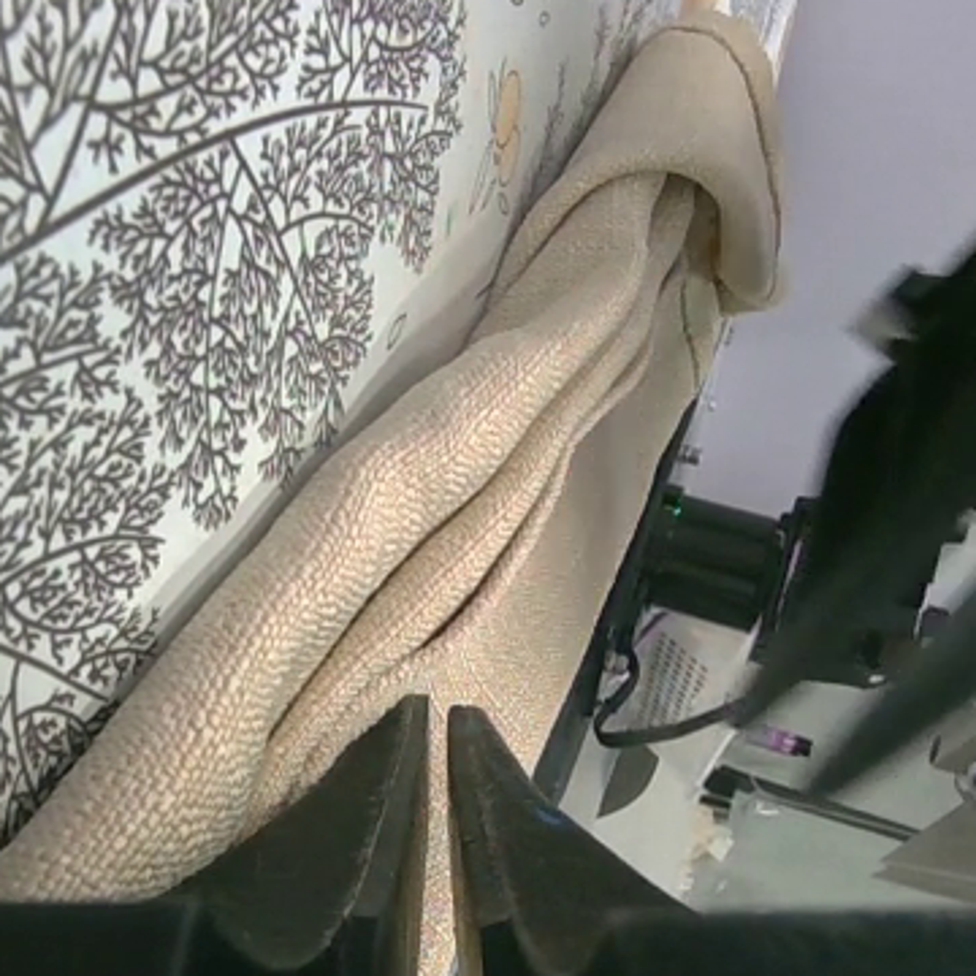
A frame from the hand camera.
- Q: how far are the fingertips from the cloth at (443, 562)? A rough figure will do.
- 3 centimetres, roughly.
